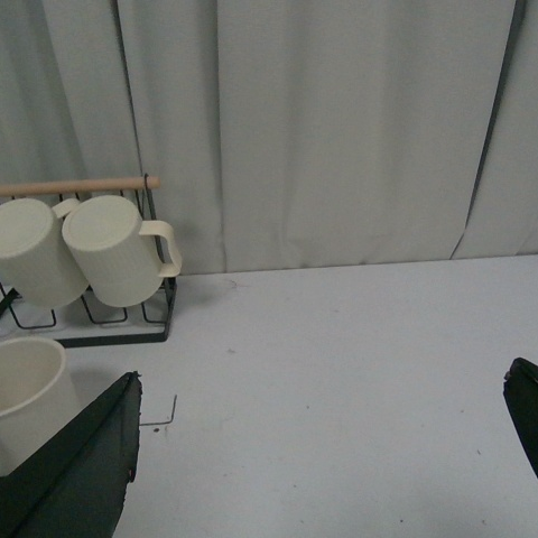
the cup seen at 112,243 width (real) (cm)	8.7
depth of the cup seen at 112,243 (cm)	41.9
